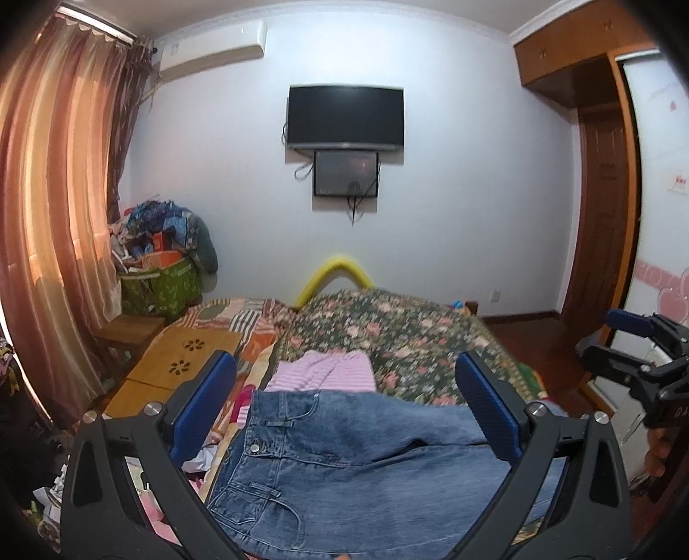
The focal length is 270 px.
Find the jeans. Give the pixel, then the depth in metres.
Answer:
[344, 465], 0.361 metres

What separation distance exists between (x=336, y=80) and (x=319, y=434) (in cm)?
183.0

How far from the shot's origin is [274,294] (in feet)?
5.925

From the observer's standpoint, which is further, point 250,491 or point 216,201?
point 216,201

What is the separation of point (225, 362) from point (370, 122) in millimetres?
1649

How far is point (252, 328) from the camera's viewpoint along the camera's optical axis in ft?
3.467

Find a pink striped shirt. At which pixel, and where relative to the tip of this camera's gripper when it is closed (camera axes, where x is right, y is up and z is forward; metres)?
(327, 374), offset (-0.044, -0.196, 0.474)

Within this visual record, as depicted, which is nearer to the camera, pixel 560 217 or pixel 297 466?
pixel 297 466

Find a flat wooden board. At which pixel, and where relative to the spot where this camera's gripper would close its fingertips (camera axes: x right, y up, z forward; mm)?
(181,366), offset (-519, -244, 557)

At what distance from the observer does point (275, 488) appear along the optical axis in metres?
0.308

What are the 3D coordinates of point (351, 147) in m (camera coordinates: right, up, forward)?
(0.037, 0.782, 1.456)

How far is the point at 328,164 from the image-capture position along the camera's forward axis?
4.877ft

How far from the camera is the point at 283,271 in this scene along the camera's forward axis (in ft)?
5.772

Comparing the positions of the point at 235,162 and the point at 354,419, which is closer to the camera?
the point at 354,419

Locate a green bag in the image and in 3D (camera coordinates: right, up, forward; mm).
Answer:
(159,288), at (-1096, -61, 1279)

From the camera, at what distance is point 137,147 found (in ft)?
4.577

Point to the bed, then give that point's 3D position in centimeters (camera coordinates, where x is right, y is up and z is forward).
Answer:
(409,336), at (20.3, -18.4, 81.0)

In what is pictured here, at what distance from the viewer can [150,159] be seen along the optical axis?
1441 millimetres

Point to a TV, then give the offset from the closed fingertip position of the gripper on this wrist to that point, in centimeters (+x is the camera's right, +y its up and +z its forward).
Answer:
(344, 116), offset (-0.5, 101.7, 126.1)

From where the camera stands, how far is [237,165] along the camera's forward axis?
4.994 ft

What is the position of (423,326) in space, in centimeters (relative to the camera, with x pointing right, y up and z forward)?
(26.0, -16.0, 85.3)

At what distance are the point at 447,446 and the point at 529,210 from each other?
2.013m

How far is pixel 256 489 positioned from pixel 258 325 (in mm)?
830
